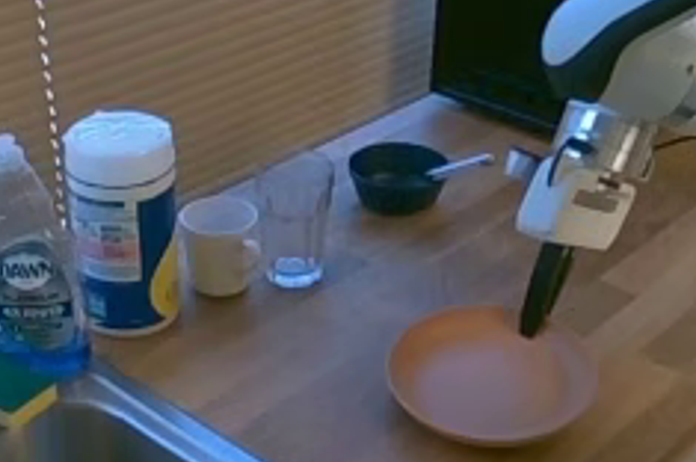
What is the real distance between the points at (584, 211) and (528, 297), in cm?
10.0
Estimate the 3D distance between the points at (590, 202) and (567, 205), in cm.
6.5
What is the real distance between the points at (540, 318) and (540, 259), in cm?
5.8
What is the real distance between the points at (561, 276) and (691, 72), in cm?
24.7
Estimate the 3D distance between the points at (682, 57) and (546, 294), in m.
0.266
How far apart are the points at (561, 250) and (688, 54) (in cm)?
22.5
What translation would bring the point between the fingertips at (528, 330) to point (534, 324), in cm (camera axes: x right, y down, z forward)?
0.2, -0.7, -1.3
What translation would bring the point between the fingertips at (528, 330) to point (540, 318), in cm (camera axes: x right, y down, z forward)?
0.7, -1.3, -1.8
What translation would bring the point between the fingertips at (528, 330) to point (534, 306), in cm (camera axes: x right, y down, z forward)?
0.2, -2.4, -1.5
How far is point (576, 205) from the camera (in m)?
1.095
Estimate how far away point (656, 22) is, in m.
0.916
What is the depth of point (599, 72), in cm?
97.4
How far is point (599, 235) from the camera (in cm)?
117.5
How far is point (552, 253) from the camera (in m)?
1.133
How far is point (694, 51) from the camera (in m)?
0.986
